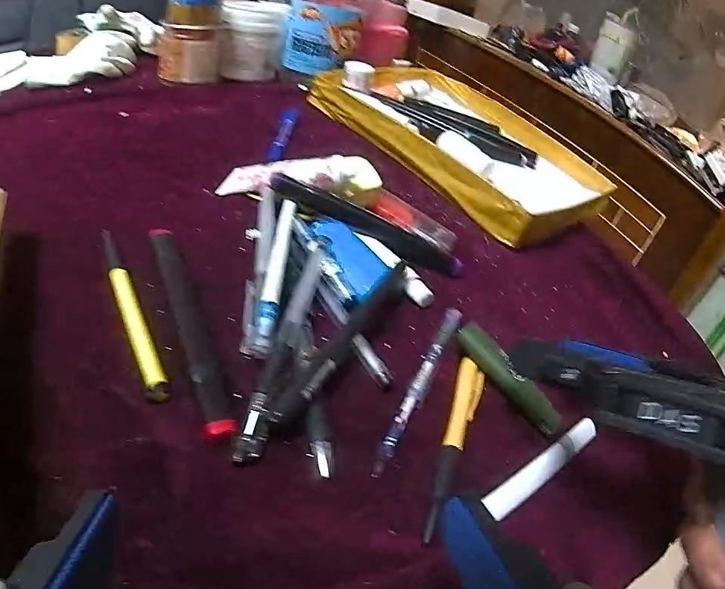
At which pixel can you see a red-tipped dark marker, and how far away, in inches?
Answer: (189,338), 8.3 inches
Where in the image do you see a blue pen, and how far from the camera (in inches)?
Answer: (285,133), 17.2 inches
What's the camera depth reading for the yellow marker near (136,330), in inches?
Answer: The distance from the camera to the yellow marker near (136,330) is 8.3 inches.
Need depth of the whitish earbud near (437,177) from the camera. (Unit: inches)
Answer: I can't find the whitish earbud in this picture.
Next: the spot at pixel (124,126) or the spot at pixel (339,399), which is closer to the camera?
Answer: For the spot at pixel (124,126) versus the spot at pixel (339,399), closer to the camera is the spot at pixel (339,399).
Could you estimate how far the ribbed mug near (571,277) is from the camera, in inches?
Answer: I'd need a view that shows the ribbed mug, and this one doesn't.
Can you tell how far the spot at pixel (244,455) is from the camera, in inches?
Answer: The distance from the camera to the spot at pixel (244,455) is 7.1 inches.
